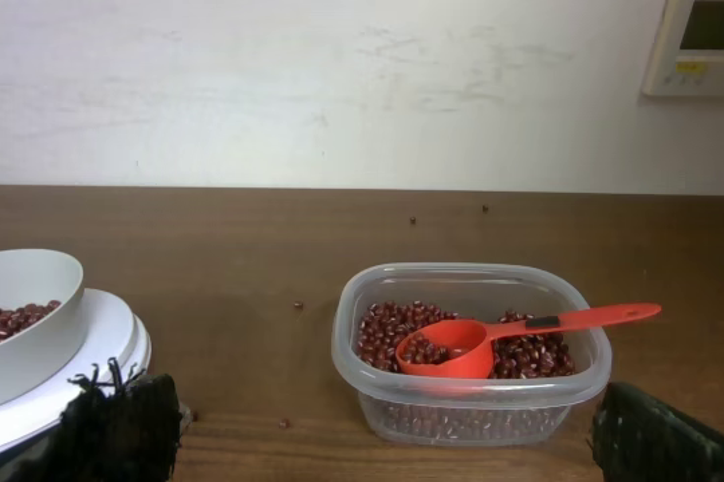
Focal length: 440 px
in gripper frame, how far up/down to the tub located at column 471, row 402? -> 98 millimetres down
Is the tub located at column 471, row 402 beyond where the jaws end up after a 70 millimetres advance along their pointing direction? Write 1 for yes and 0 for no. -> 1
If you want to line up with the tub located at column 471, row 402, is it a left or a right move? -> right
